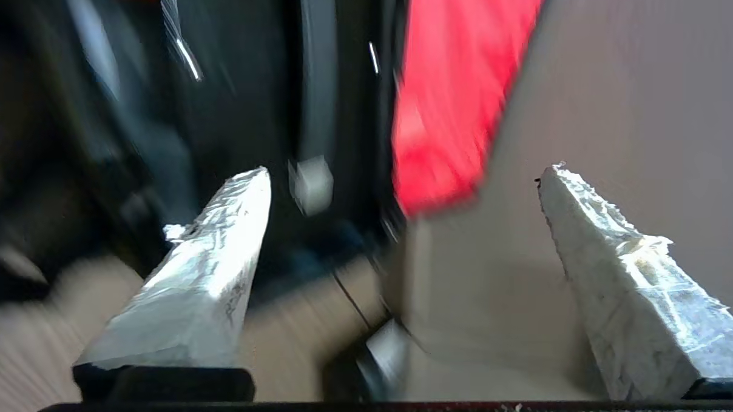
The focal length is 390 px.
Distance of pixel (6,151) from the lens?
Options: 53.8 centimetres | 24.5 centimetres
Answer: 24.5 centimetres
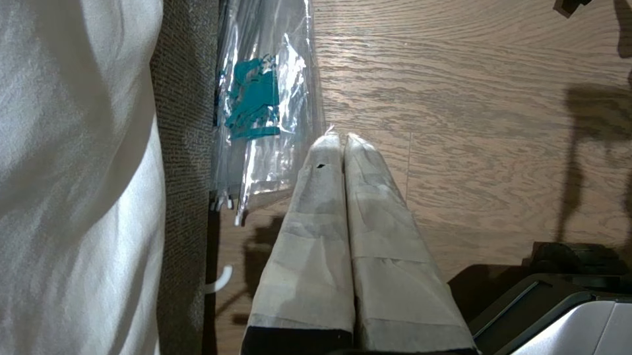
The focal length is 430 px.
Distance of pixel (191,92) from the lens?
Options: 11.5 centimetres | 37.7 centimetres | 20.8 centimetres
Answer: 37.7 centimetres
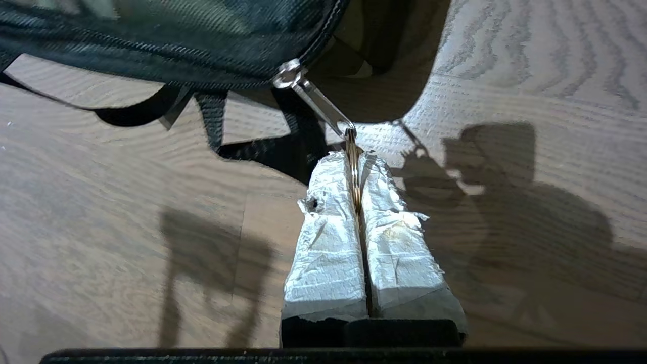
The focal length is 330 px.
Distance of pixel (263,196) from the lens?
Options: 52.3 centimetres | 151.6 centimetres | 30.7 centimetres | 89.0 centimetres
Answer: 30.7 centimetres
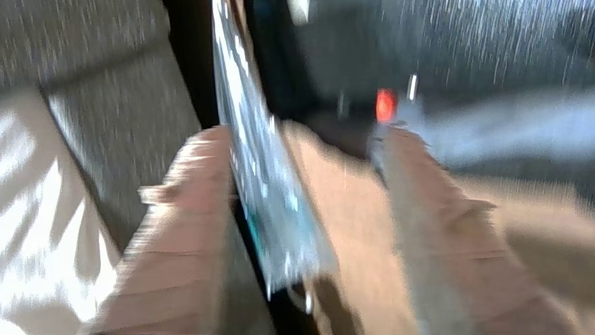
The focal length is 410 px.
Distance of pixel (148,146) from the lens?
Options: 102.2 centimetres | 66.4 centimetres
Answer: 66.4 centimetres
